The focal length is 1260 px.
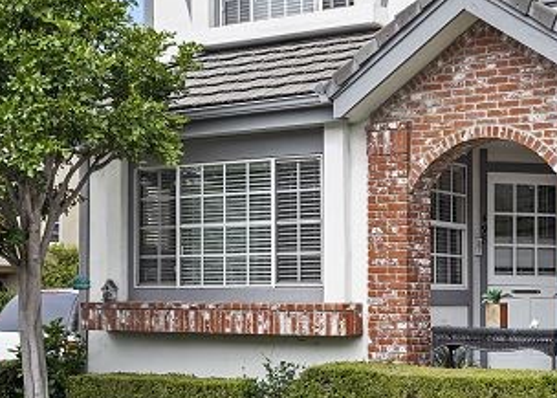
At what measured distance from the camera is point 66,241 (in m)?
42.3

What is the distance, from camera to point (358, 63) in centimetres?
1199

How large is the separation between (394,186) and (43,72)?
355cm

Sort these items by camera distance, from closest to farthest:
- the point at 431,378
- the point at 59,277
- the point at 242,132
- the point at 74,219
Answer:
1. the point at 431,378
2. the point at 242,132
3. the point at 59,277
4. the point at 74,219

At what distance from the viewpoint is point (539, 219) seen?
14391mm

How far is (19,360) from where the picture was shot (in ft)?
48.3

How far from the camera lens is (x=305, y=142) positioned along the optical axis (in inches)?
514

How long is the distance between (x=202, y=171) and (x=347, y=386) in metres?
3.47

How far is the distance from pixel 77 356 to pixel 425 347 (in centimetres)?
453

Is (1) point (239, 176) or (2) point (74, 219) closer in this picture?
(1) point (239, 176)

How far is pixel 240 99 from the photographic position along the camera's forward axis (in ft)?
43.3

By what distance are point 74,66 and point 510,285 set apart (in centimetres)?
544

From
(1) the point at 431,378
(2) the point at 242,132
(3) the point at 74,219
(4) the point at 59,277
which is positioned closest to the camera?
(1) the point at 431,378

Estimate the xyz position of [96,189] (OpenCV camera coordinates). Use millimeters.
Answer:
(-2095, -111, 14813)

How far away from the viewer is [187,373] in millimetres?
13869

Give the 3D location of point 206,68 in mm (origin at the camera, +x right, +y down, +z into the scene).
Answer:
(-845, -1525, 14834)

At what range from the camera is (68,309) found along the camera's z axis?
70.6 feet

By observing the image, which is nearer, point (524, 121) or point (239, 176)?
point (524, 121)

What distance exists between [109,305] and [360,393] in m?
3.94

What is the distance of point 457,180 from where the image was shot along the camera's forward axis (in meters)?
13.8

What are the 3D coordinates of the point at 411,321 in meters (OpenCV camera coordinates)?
(1.28, 1.19, 12.18)

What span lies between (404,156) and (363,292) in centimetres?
145

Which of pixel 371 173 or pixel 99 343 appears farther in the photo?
pixel 99 343
